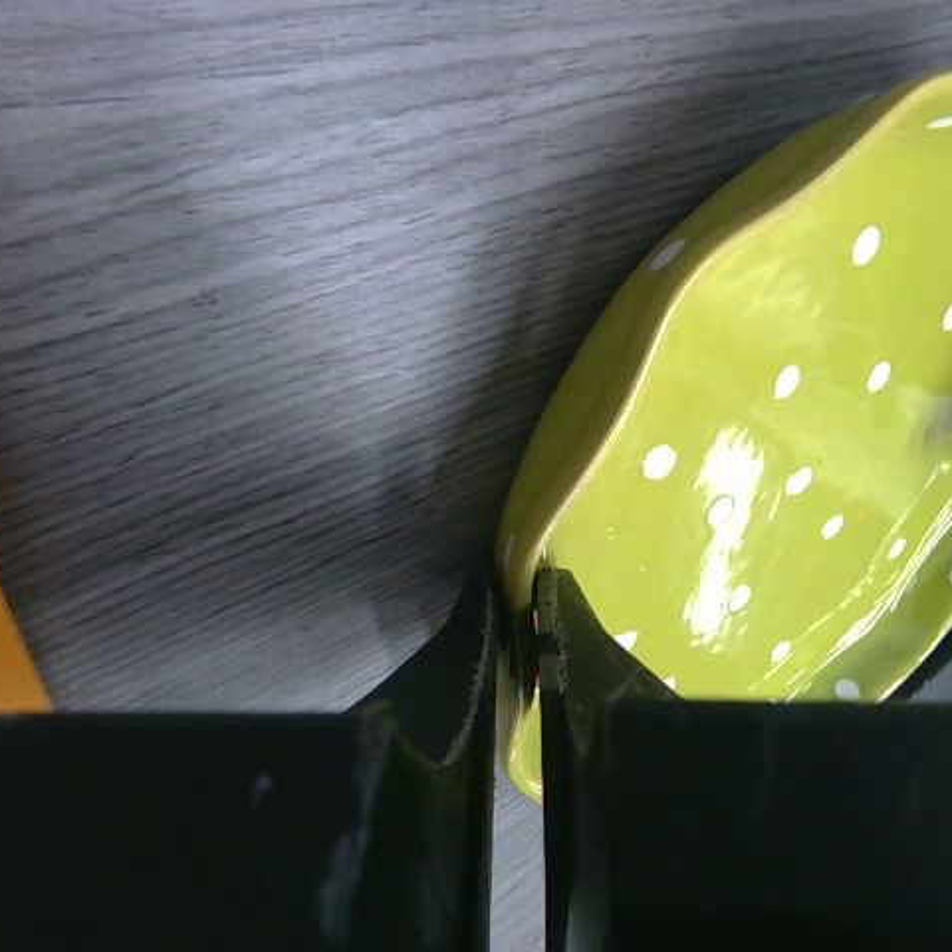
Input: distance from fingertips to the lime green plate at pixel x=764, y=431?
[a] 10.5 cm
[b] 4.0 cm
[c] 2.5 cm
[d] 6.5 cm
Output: [d] 6.5 cm
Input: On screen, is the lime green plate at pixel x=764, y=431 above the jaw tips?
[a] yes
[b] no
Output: [a] yes
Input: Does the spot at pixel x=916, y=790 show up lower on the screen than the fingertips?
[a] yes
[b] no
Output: [a] yes
